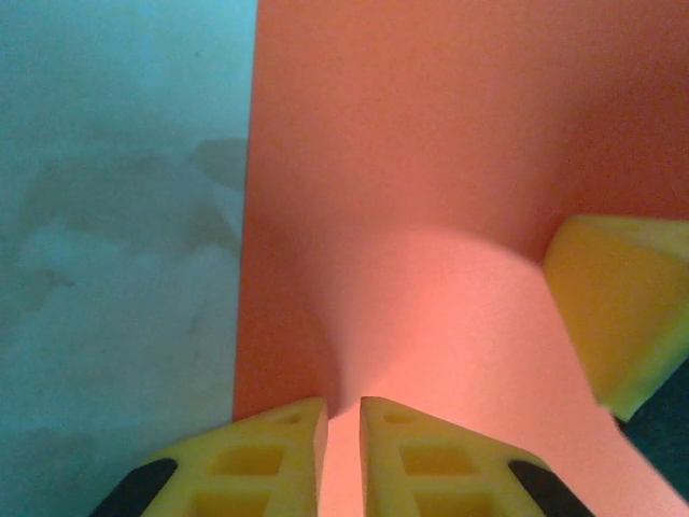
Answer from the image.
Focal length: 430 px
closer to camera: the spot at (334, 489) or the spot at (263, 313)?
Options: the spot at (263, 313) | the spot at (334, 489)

the spot at (263, 313)

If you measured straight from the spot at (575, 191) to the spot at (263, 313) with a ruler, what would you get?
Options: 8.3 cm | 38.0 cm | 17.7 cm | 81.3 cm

8.3 cm

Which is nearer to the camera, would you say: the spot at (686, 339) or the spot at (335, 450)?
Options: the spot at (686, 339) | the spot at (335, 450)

the spot at (686, 339)

